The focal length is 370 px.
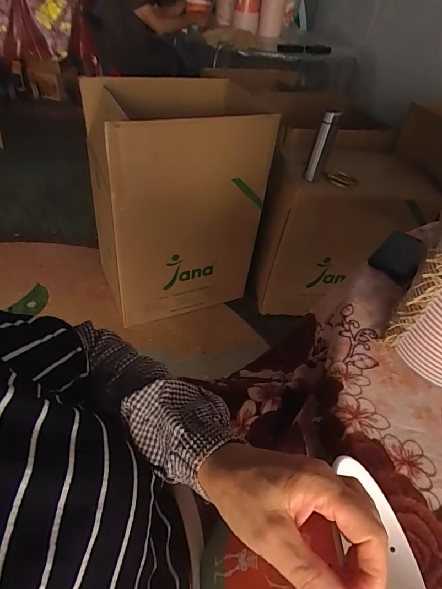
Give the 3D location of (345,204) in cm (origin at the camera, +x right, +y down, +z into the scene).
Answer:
(44.6, -32.2, 131.5)

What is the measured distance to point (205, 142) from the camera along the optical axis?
1.040 m

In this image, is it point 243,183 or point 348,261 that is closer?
point 243,183

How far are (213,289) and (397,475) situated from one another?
3.867ft

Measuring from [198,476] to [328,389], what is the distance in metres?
0.303

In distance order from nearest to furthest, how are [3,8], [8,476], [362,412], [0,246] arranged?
1. [8,476]
2. [362,412]
3. [0,246]
4. [3,8]

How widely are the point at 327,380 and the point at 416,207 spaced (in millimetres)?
1071

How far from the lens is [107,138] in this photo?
94.4 centimetres

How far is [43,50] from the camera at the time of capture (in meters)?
2.086

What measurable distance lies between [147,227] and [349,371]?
0.879 m

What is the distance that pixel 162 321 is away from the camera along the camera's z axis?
4.959 ft

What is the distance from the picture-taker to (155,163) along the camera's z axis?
1.044m

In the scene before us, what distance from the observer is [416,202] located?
4.324 feet

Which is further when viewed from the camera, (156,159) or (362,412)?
(156,159)

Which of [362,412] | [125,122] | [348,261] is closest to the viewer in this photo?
[362,412]

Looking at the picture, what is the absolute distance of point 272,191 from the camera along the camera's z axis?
134.9 cm

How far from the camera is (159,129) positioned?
940 millimetres

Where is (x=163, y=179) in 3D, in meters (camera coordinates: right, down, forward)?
(-0.171, -0.346, 1.103)

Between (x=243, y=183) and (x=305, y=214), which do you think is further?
(x=305, y=214)

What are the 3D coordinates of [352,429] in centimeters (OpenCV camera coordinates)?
(15.8, 16.3, 44.3)

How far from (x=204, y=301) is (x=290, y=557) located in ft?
4.468

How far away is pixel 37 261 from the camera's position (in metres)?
1.473

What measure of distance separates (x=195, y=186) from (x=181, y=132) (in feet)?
0.710
